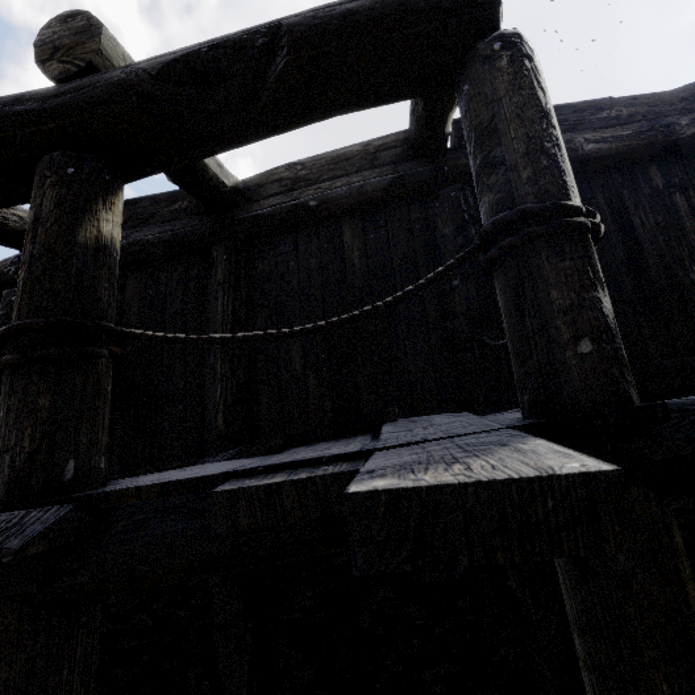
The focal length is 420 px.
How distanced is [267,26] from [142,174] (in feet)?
3.46

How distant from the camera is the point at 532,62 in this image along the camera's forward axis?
6.31ft

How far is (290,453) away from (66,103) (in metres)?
2.08

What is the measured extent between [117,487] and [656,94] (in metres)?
5.84

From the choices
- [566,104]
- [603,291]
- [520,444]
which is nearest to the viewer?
[520,444]

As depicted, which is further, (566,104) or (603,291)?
(566,104)

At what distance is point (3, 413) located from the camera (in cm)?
187

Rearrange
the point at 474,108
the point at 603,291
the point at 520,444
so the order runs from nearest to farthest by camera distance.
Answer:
the point at 520,444 < the point at 603,291 < the point at 474,108

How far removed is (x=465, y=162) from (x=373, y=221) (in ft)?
3.56

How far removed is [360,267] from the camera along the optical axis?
417cm

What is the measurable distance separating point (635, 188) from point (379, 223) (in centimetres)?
255

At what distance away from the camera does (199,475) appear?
5.17 feet

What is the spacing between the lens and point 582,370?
5.06 ft

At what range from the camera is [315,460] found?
1.52m

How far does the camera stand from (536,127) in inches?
70.3

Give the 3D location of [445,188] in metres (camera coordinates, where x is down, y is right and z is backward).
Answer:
(-1.57, 0.98, -4.13)

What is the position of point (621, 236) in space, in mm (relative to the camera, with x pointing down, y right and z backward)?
(-1072, 2650, -3937)

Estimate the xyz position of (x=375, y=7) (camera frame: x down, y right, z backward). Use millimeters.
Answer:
(-1637, 139, -2008)

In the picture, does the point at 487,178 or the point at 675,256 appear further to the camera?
the point at 675,256

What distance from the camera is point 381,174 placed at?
14.1 ft

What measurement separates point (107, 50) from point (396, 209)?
2.64 metres

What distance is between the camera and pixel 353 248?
13.9 feet

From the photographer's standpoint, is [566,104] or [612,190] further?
[566,104]
